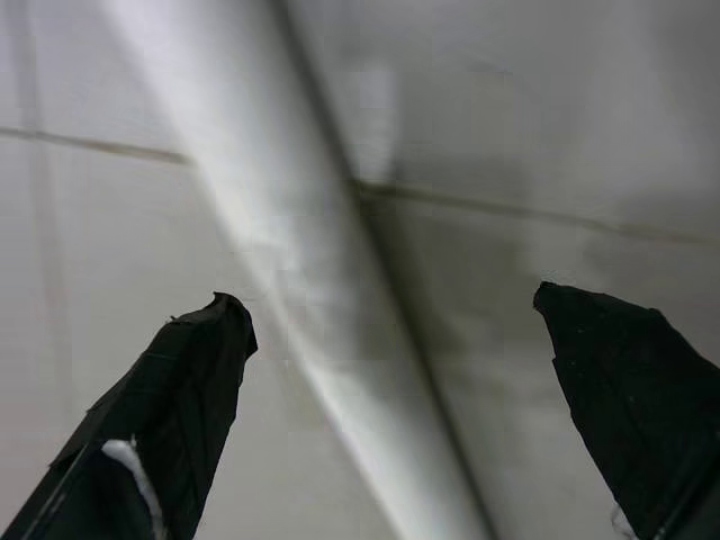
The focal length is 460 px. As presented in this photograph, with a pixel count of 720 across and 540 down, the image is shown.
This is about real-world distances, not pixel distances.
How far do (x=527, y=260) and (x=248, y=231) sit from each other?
0.313ft

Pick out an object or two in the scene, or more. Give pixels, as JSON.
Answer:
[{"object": "pale blurry band", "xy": [291, 248]}]

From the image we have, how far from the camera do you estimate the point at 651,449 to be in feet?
0.222

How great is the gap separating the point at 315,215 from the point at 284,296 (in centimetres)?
3.6

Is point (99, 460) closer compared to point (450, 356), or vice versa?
point (99, 460)

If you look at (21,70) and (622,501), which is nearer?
(622,501)

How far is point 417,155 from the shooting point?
0.502ft

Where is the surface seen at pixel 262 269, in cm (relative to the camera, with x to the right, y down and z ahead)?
(-3.5, 0.0, 15.7)

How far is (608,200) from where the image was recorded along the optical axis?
14.7cm

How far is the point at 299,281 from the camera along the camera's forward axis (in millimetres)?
153

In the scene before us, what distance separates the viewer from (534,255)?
159 millimetres

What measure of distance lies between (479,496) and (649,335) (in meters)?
0.169

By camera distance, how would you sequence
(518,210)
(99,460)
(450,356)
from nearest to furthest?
(99,460) → (518,210) → (450,356)

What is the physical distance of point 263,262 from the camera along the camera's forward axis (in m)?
0.153

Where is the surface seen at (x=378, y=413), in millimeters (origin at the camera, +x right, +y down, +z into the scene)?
(5, 53, 170)

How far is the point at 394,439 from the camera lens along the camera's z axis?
6.87 inches

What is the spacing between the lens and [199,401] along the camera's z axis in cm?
7.4

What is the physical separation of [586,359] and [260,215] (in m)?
0.102
